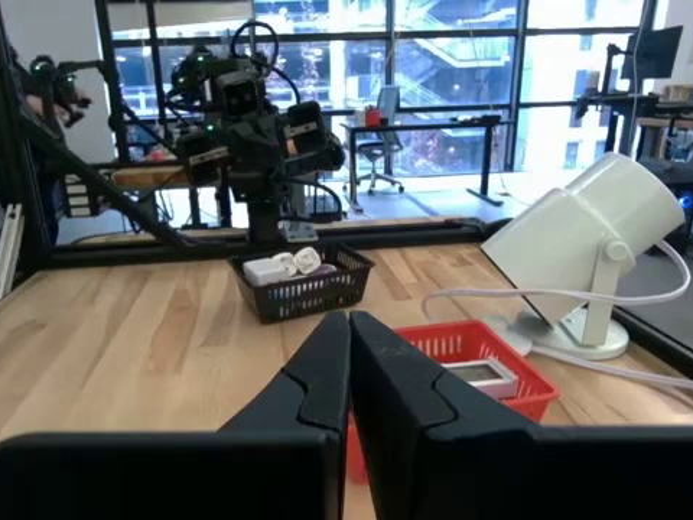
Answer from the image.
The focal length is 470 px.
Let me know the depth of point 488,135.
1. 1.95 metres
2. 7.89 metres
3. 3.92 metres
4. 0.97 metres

3

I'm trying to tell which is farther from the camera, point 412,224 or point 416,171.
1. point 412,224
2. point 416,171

2

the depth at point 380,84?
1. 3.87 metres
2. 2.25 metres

1

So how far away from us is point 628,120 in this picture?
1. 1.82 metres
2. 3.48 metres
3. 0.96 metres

2

